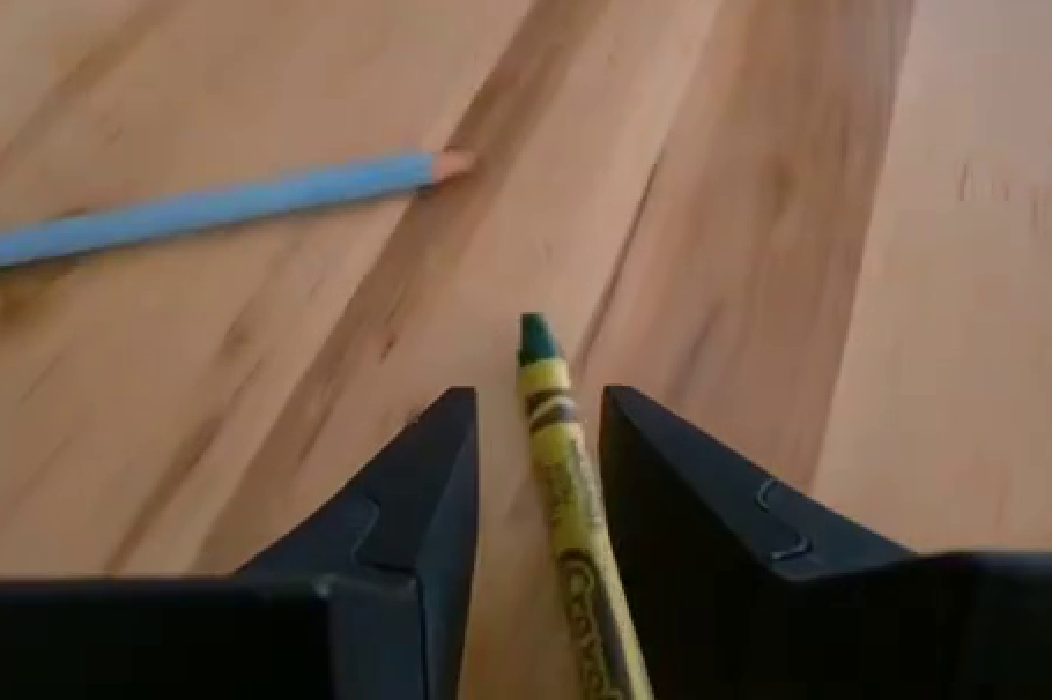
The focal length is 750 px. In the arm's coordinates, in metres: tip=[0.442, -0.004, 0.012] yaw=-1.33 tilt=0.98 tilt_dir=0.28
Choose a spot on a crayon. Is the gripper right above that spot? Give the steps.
Crayon: at (565, 504)
Where the gripper would land: (536, 460)
Gap right in the image ≈ 0.004 m
Gap up in the image ≈ -0.007 m
Image right, in the arm's axes = (cos(yaw), sin(yaw)) = (cos(-1.33), sin(-1.33)) = (0.238, -0.971)
Image up, in the arm's axes = (-sin(yaw), cos(yaw)) = (0.971, 0.238)
Move = gap right · image right + gap up · image up = 0.004 · (0.238, -0.971) + (-0.007) · (0.971, 0.238) = (-0.006, -0.006) m
Goal = tip + move = (0.442, -0.004) + (-0.006, -0.006) = (0.436, -0.010) m
Length of the move = √((-0.006)² + (-0.006)²) = 0.008 m
Lined up (within 0.02 m)? 0.008 < 0.02, so yes
